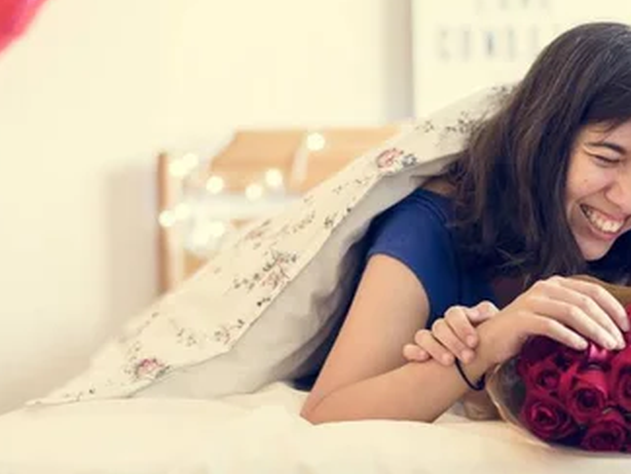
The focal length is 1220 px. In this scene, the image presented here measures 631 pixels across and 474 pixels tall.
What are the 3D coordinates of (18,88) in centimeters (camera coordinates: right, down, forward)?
(-66, -33, 274)

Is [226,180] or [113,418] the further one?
[226,180]

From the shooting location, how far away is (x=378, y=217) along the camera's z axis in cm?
172

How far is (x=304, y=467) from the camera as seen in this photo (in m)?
1.21

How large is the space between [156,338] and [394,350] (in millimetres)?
418

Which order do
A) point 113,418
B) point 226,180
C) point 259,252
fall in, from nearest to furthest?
point 113,418 < point 259,252 < point 226,180

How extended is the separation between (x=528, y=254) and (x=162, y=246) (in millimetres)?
1226

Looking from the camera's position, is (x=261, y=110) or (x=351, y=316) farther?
(x=261, y=110)

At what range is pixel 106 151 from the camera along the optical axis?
274 cm

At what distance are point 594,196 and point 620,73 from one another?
0.17 m

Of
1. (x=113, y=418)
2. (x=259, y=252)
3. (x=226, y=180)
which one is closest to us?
(x=113, y=418)

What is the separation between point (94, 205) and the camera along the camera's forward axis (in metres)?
2.75

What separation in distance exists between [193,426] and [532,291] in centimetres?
42

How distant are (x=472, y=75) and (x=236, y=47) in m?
0.53

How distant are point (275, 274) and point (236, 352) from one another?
0.12 metres

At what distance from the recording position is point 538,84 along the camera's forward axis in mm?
1643

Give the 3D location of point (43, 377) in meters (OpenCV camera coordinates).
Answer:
(-0.61, 0.32, 2.78)

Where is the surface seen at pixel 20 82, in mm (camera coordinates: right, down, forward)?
(-658, -344, 2741)

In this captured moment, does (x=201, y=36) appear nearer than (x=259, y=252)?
No

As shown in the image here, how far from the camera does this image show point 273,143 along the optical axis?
2.68 metres

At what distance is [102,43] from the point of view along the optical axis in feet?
8.93

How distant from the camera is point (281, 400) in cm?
163

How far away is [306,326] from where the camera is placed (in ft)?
5.62
